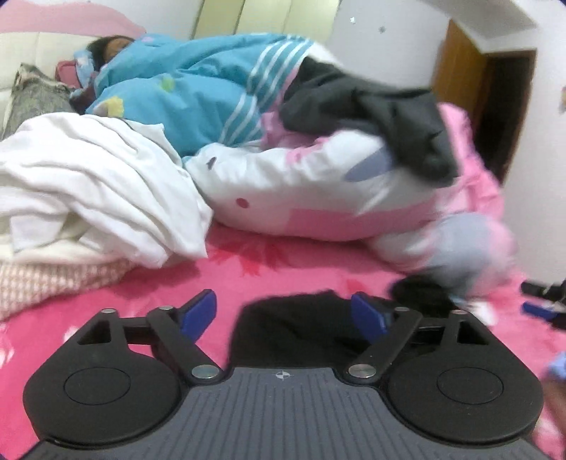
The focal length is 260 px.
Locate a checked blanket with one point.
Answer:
(42,283)

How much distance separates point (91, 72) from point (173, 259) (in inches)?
34.03

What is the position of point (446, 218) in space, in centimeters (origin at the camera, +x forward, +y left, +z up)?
(46.4, -32.6, 2.9)

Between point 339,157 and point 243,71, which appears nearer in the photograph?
point 339,157

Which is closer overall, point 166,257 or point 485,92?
point 166,257

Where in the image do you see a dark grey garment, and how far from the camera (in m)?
(374,107), 0.353 m

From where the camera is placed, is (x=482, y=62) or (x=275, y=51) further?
(x=482, y=62)

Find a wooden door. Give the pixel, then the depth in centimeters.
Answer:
(471,82), 169.1 centimeters

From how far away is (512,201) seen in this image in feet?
4.555

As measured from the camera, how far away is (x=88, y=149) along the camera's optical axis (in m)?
0.237

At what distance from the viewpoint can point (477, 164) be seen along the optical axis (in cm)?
80.8

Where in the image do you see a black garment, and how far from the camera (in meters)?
(297, 323), 0.290 meters

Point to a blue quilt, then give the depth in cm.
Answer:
[183, 91], 40.8 cm

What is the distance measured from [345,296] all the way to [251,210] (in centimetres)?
18.8

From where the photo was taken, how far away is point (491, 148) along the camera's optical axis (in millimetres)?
1721

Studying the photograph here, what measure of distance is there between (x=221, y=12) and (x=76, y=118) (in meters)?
1.870

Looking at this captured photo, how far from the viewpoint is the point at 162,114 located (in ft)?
1.307

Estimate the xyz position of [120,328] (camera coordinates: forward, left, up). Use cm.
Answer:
(7.6, 5.7, -3.3)

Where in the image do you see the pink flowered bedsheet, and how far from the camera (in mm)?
(268, 268), 395 mm

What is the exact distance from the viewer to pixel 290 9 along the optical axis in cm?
142.2

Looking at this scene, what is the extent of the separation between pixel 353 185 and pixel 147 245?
269 mm

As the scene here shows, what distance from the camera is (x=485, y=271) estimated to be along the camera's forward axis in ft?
1.329

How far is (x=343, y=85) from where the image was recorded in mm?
365
